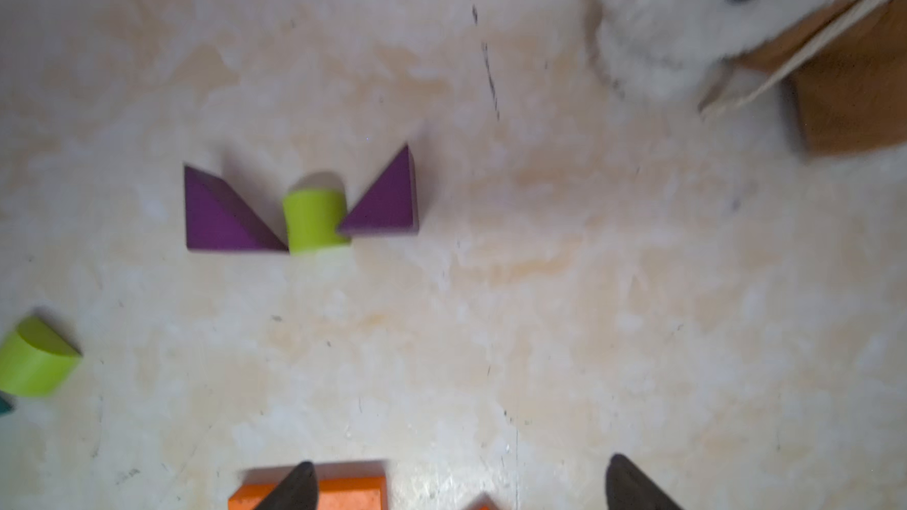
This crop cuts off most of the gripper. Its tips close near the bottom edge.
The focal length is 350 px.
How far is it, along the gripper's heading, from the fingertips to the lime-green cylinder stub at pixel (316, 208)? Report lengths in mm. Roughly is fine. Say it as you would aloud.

one hundred thirty millimetres

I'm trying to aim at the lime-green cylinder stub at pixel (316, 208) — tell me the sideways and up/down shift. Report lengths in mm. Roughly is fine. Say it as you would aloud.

eighty millimetres left, forty millimetres up

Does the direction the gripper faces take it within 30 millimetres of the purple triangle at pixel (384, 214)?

no

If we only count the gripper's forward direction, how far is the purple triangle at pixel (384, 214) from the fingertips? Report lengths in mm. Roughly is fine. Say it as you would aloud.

one hundred fifteen millimetres

